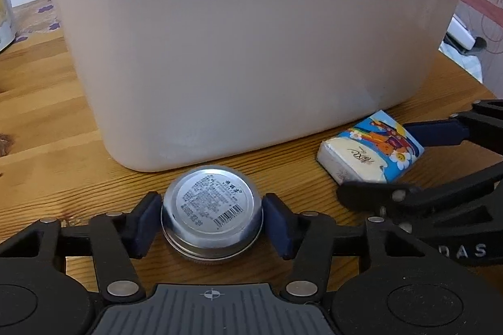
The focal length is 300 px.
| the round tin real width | 46 mm |
